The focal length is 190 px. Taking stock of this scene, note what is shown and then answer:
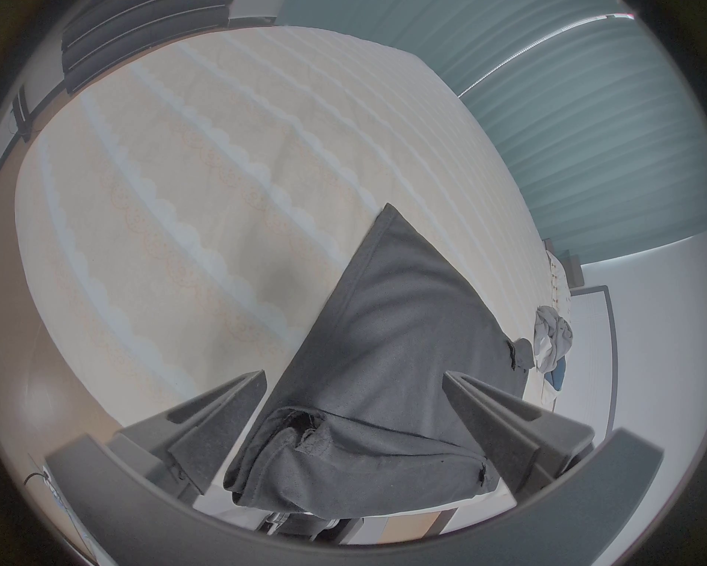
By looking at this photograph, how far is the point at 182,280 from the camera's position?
10.4cm

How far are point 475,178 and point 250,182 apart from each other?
503mm

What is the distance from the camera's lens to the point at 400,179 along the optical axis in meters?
0.235

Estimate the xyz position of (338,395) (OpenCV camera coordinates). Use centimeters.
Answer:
(-1.2, 9.3, 14.5)

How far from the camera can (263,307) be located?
132mm

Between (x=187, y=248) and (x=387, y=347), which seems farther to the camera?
(x=387, y=347)

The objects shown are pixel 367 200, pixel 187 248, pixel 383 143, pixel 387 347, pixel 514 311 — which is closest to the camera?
pixel 187 248

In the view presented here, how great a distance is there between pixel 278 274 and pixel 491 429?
0.154 m

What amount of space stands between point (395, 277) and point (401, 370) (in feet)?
0.309

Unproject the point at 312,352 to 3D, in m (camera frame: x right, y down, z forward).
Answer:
(-0.032, 0.054, 0.143)

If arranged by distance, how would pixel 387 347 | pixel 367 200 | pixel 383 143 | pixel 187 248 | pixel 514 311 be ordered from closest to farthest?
pixel 187 248 → pixel 387 347 → pixel 367 200 → pixel 383 143 → pixel 514 311

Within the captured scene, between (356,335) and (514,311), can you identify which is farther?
(514,311)

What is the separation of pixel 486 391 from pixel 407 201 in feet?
0.744

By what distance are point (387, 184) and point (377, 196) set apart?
0.101 ft

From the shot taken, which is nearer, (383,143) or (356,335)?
(356,335)

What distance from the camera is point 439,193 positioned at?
27.9 centimetres

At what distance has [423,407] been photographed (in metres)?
0.186

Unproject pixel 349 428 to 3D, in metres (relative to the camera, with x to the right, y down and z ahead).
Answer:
(-0.003, 0.121, 0.137)

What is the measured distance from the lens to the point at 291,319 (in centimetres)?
14.1

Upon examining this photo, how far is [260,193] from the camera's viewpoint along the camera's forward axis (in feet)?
0.462

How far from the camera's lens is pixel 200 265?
0.112 meters

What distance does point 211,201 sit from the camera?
0.120m

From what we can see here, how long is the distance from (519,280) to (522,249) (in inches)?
6.56
